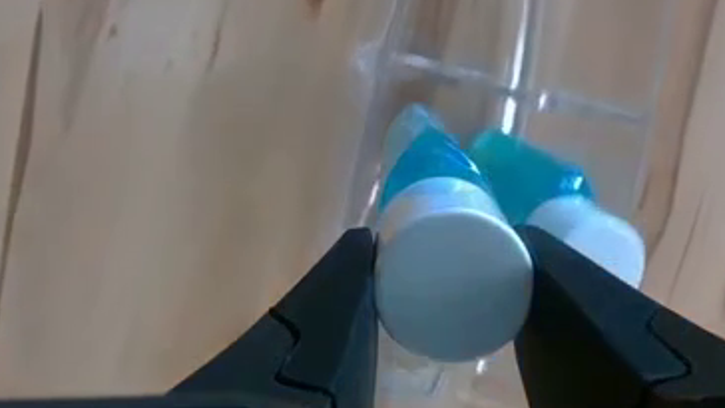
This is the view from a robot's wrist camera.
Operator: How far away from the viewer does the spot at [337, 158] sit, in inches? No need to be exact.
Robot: 9
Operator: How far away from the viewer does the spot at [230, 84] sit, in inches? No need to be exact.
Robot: 9
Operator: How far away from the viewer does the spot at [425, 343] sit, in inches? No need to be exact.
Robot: 3
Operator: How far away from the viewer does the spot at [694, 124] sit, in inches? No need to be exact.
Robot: 9
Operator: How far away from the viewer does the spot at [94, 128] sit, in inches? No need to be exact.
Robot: 9
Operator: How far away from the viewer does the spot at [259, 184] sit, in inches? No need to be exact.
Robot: 9
